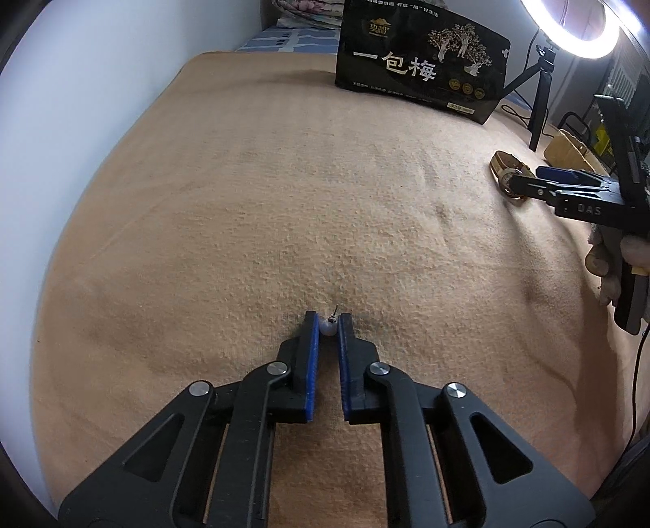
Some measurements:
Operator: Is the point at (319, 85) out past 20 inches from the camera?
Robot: No
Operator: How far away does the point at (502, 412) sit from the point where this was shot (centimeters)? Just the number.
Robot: 10.0
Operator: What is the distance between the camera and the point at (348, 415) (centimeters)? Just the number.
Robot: 6.7
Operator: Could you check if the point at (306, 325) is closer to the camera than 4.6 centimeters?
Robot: No
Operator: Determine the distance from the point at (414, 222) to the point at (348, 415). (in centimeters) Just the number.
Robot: 13.0
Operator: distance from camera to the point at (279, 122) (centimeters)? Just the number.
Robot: 21.0
